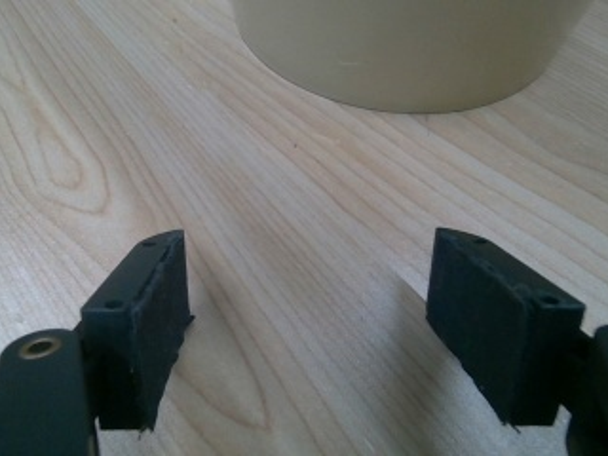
Which has the larger distance to the camera, the point at x=329, y=409 or the point at x=126, y=141?
(A) the point at x=126, y=141
(B) the point at x=329, y=409
A
Taking 20 centimeters as the threshold, is the point at x=310, y=162 beyond it from the camera?
(A) No
(B) Yes
A
Could you estimate how far the point at x=56, y=61 is from the camera?
(A) 38 centimeters
(B) 24 centimeters
(C) 15 centimeters
(D) 9 centimeters
C
what is distance of the point at x=303, y=405 to the camera
(A) 16 centimeters
(B) 10 centimeters
B
